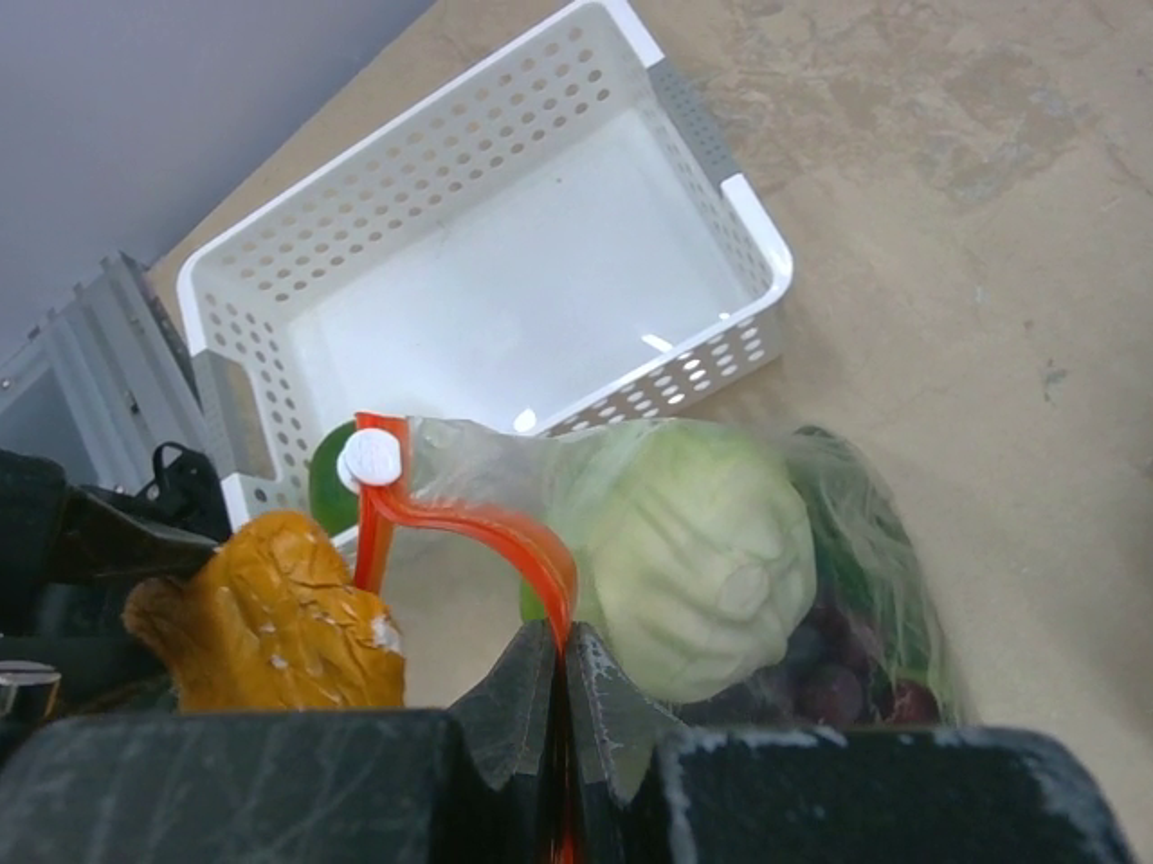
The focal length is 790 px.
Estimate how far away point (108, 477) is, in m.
0.542
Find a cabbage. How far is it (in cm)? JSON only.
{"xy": [678, 513], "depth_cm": 23.2}
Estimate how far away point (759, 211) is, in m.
0.341
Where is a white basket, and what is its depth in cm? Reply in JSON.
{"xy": [517, 274], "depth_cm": 47.4}
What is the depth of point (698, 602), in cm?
22.3
